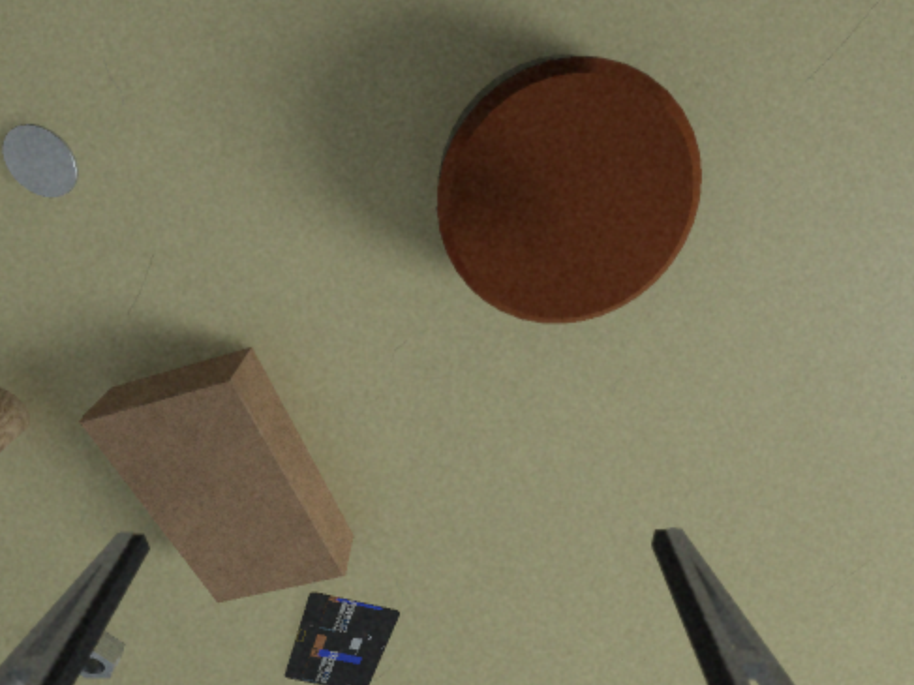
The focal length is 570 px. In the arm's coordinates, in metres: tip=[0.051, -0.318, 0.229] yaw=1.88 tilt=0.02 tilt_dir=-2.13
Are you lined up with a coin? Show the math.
Coin: at (40, 160)
Where the gripper would land: (425, 296)
Error right in the picture ≈ -0.139 m
Error up in the picture ≈ 0.055 m
Picture right, in the arm's axes = (cos(yaw), sin(yaw)) = (cos(1.88), sin(1.88)) = (-0.304, 0.953)
Picture up, in the arm's axes = (-sin(yaw), cos(yaw)) = (-0.953, -0.304)
Move = error right * picture right + error up * picture up = -0.139 * (-0.304, 0.953) + 0.055 * (-0.953, -0.304) = (-0.010, -0.149) m
Target = tip + move = (0.051, -0.318) + (-0.010, -0.149) = (0.041, -0.467) m
Distance to move = sqrt((-0.010)^2 + (-0.149)^2) = 0.149 m
Lined up (within 0.02 m)? 0.149 >= 0.02, so no
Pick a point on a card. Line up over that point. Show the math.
Card: at (340, 642)
Where the gripper would land: (425, 296)
Error right in the picture ≈ -0.057 m
Error up in the picture ≈ -0.225 m
Picture right, in the arm's axes = (cos(yaw), sin(yaw)) = (cos(1.88), sin(1.88)) = (-0.304, 0.953)
Picture up, in the arm's axes = (-sin(yaw), cos(yaw)) = (-0.953, -0.304)
Move = error right * picture right + error up * picture up = -0.057 * (-0.304, 0.953) + (-0.225) * (-0.953, -0.304) = (0.232, 0.014) m
Target = tip + move = (0.051, -0.318) + (0.232, 0.014) = (0.283, -0.304) m
Distance to move = sqrt(0.232^2 + 0.014^2) = 0.232 m
Lined up before moving (within 0.02 m)? 0.232 >= 0.02, so no
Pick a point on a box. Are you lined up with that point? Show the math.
Box: at (224, 475)
Where the gripper would land: (425, 296)
Error right in the picture ≈ -0.088 m
Error up in the picture ≈ -0.072 m
Picture right, in the arm's axes = (cos(yaw), sin(yaw)) = (cos(1.88), sin(1.88)) = (-0.304, 0.953)
Picture up, in the arm's axes = (-sin(yaw), cos(yaw)) = (-0.953, -0.304)
Move = error right * picture right + error up * picture up = -0.088 * (-0.304, 0.953) + (-0.072) * (-0.953, -0.304) = (0.095, -0.062) m
Target = tip + move = (0.051, -0.318) + (0.095, -0.062) = (0.146, -0.380) m
Distance to move = sqrt(0.095^2 + (-0.062)^2) = 0.113 m
Lined up (within 0.02 m)? 0.113 >= 0.02, so no
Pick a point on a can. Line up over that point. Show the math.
Can: at (567, 188)
Where the gripper would land: (425, 296)
Error right in the picture ≈ 0.047 m
Error up in the picture ≈ 0.050 m
Picture right, in the arm's axes = (cos(yaw), sin(yaw)) = (cos(1.88), sin(1.88)) = (-0.304, 0.953)
Picture up, in the arm's axes = (-sin(yaw), cos(yaw)) = (-0.953, -0.304)
Move = error right * picture right + error up * picture up = 0.047 * (-0.304, 0.953) + 0.050 * (-0.953, -0.304) = (-0.062, 0.030) m
Target = tip + move = (0.051, -0.318) + (-0.062, 0.030) = (-0.011, -0.288) m
Distance to move = sqrt((-0.062)^2 + 0.030^2) = 0.069 m
Lined up before moving (within 0.02 m)? 0.069 >= 0.02, so no
